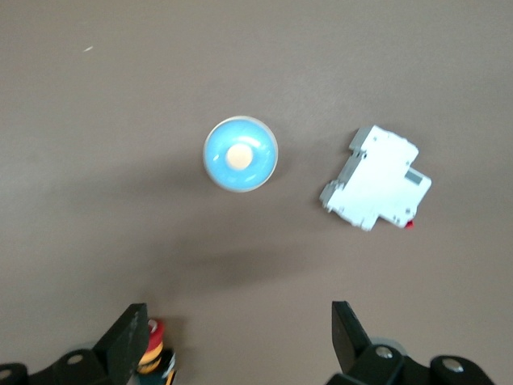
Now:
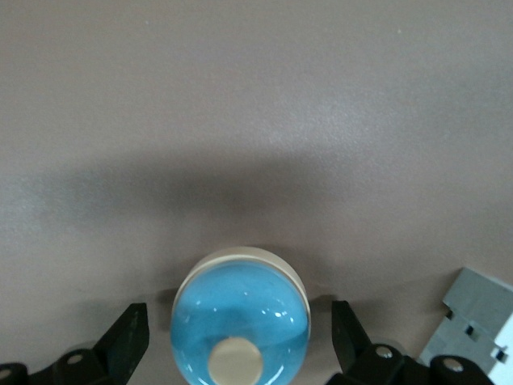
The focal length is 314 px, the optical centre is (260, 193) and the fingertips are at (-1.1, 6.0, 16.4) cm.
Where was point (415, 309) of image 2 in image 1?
[333, 152]
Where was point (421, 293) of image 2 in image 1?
[337, 143]
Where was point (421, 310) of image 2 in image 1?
[337, 153]
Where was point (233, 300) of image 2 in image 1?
[237, 130]
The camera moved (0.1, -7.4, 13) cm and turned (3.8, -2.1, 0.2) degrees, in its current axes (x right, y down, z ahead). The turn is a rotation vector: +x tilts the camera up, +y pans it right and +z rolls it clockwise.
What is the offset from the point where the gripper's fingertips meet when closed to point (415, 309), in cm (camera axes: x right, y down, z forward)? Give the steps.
In image 1: (333, 152)
Lens distortion: small
With the camera's turn undone = (333, 152) rotated by (-3.8, 2.1, -0.2) degrees = (345, 172)
Parallax in y = 172 - 309 = -137 px
Pixels from centre = 172 - 193 = -21 px
Depth = (focal length × move down - pixels from centre × move ahead) / parallax = (314 × (-7.4) - (-21) × 13) / (-137) = (-2323.6 - (-273)) / (-137) = -2050.6 / (-137) = 15.0 cm
Right of the camera = (x - centre x) × depth / focal length = (415 - 260) × 15.0 / 314 = 7.4 cm
Down from the camera = (y - centre y) × depth / focal length = (309 - 193) × 15.0 / 314 = 5.5 cm
From the fingertips = (right, down, depth) - fingertips = (7.4, 5.5, 15.0) - (-1.1, 6.0, 16.4) = (8.5, -0.5, -1.4) cm
If I closed now, would that point be between the fingertips? no
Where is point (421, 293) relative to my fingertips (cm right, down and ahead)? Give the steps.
In image 1: (337, 143)
Lens distortion: small
With the camera's turn undone = (337, 143) rotated by (-3.8, 2.1, -0.2) degrees = (348, 163)
Parallax in y = 163 - 293 = -130 px
Pixels from centre = 163 - 193 = -30 px
Depth = (focal length × move down - pixels from centre × move ahead) / parallax = (314 × (-7.4) - (-30) × 13) / (-130) = (-2323.6 - (-390)) / (-130) = -1933.6 / (-130) = 14.9 cm
Right of the camera = (x - centre x) × depth / focal length = (421 - 260) × 14.9 / 314 = 7.6 cm
Down from the camera = (y - centre y) × depth / focal length = (293 - 193) × 14.9 / 314 = 4.7 cm
From the fingertips = (right, down, depth) - fingertips = (7.6, 4.7, 14.9) - (-1.1, 6.0, 16.4) = (8.7, -1.3, -1.5) cm
If I closed now, would that point be between the fingertips? no
